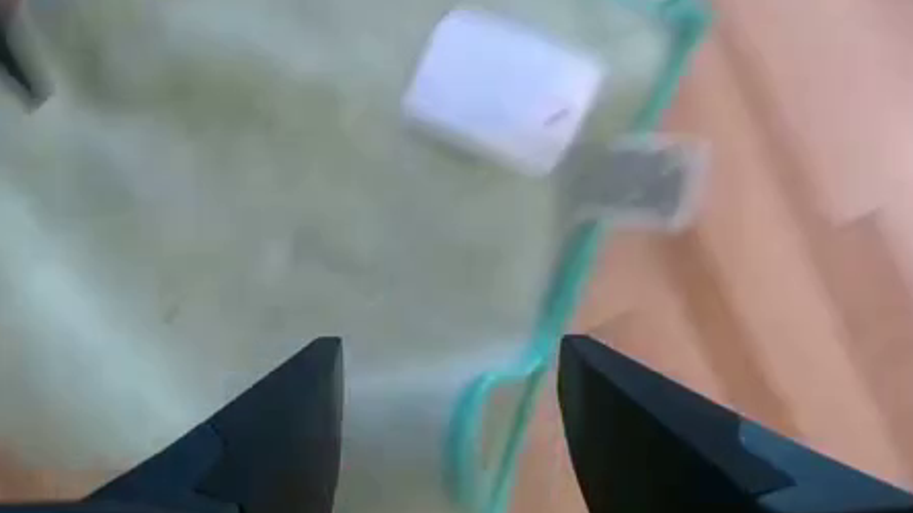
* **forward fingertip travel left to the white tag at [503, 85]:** 116 millimetres
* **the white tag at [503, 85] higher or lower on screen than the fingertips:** Higher
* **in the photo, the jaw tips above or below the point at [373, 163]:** Below
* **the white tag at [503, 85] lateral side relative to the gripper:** Right
